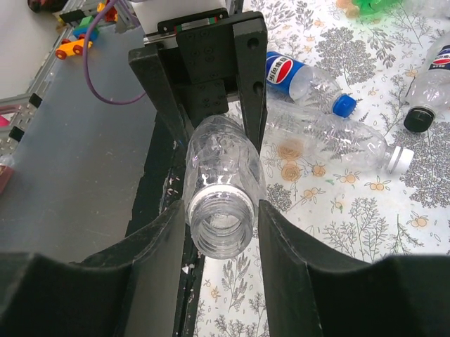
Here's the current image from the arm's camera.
If the image gets a direction arrow showing which way the white cap seen at (401, 161) must move to reach the gripper, does it point left or right?
Answer: Left
Treated as a south-up map, would the bottle seen at (310, 86) lie to the north of the white cap seen at (401, 161)?
Answer: No
For someone standing in front of the camera and facing it, is the blue cap seen at (344, 105) to their right or left?
Answer: Left
With x increasing rightward in the image, would sorting the list [the bottle seen at (310, 86), the white cap seen at (401, 161)] by ascending x leave it unchanged?
Answer: Yes
From the wrist camera's view, which side of the blue cap seen at (344, 105) faces away from the gripper: left or right?
Answer: Right
